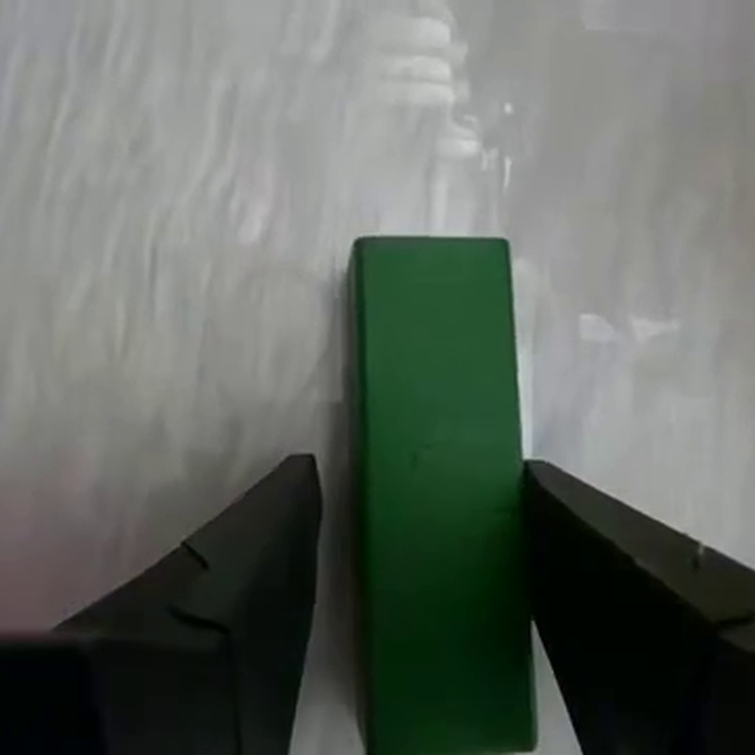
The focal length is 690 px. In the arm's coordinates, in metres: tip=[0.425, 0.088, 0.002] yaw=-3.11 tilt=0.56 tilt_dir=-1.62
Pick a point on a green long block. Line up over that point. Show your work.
Green long block: pixel (435, 475)
Spot straight below the gripper: (409, 493)
Gap right in the image: about 0.001 m
Gap up in the image: about 0.003 m
Image right, in the arm's axes = (cos(yaw), sin(yaw)) = (cos(-3.11), sin(-3.11)) = (-1.000, -0.032)
Image up, in the arm's axes = (-sin(yaw), cos(yaw)) = (0.032, -1.000)
Move = gap right * image right + gap up * image up = 0.001 * (-1.000, -0.032) + 0.003 * (0.032, -1.000) = (-0.001, -0.003) m
Goal = tip + move = (0.425, 0.088) + (-0.001, -0.003) = (0.424, 0.085) m
Distance to move = sqrt((-0.001)^2 + (-0.003)^2) = 0.003 m
Lined up to begin with (within 0.02 m)? 0.003 < 0.02, so yes
